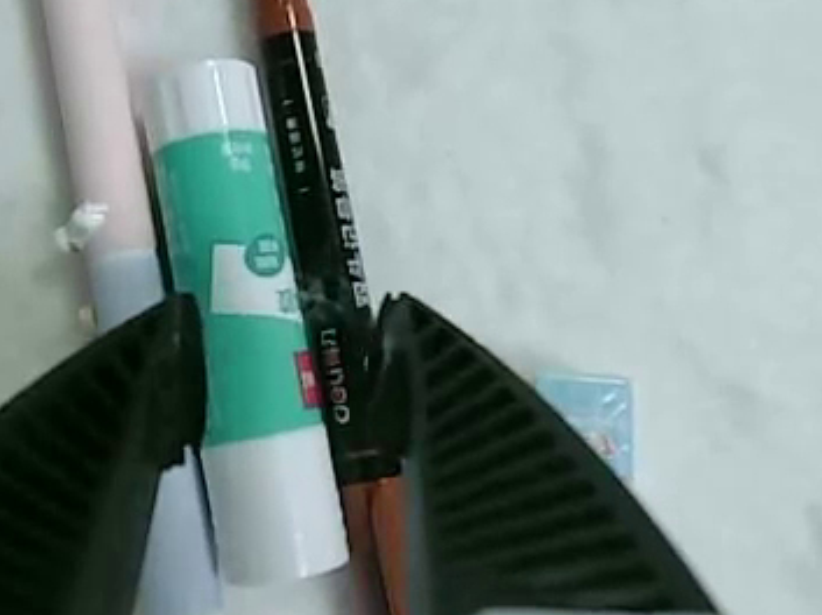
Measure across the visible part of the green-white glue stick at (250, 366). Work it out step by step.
Actual span ≈ 8.4 cm
Edge pixels: (197, 63), (288, 579)
Span in pixels = √((288 - 197)² + (579 - 63)²) = 524 px
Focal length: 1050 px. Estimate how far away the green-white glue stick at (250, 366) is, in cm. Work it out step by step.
Distance = focal length · actual span / span in pixels = 1050 · 8.4 / 524 = 16.8 cm
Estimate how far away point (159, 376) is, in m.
0.122
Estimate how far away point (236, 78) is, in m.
0.176
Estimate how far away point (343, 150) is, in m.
0.190
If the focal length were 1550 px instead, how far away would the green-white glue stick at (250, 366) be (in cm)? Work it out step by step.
Distance = focal length · actual span / span in pixels = 1550 · 8.4 / 524 = 24.8 cm
